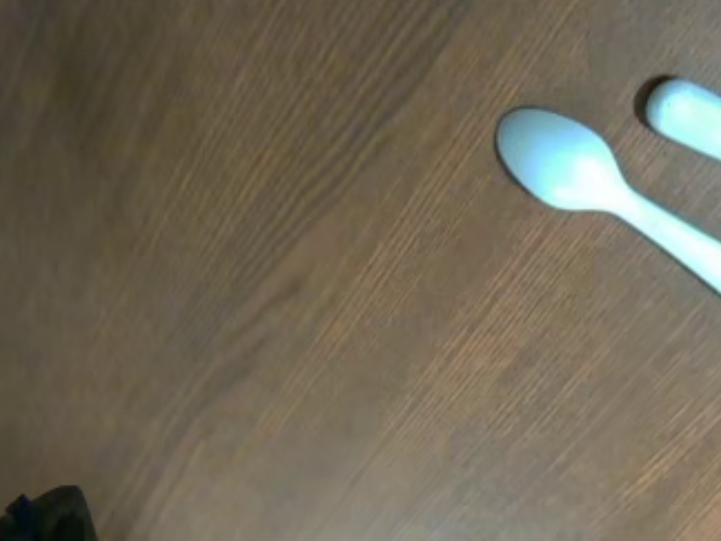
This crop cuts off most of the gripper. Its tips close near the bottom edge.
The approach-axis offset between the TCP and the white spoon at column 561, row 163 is 202 millimetres.
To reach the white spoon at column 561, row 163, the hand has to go right.
